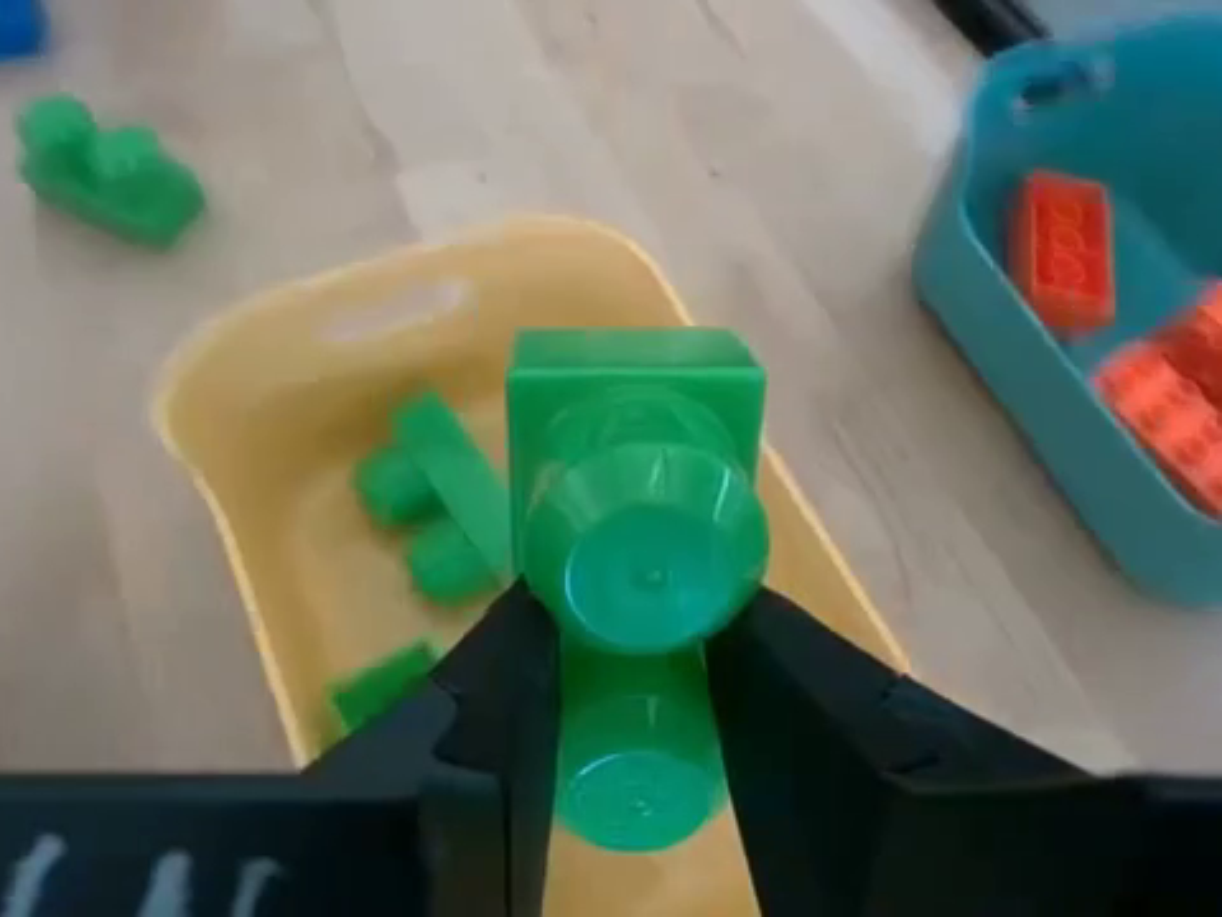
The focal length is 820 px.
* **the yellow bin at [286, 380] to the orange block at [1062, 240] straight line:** 297 mm
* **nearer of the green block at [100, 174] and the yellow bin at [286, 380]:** The yellow bin
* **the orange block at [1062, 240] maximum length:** 67 mm
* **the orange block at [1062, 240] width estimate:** 37 mm
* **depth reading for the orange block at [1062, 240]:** 320 mm
